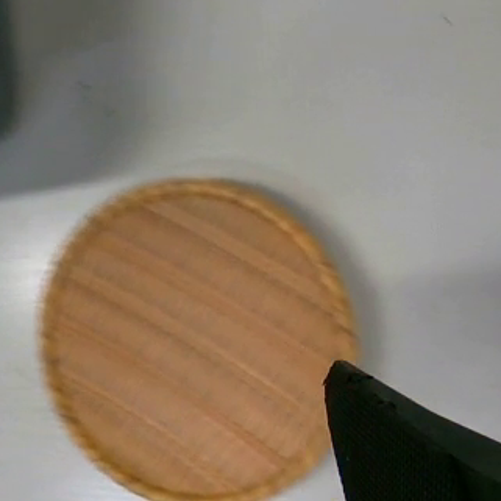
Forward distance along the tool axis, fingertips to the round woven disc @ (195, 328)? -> Roughly 4.8 inches.
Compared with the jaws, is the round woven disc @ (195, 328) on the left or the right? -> Hmm, right.
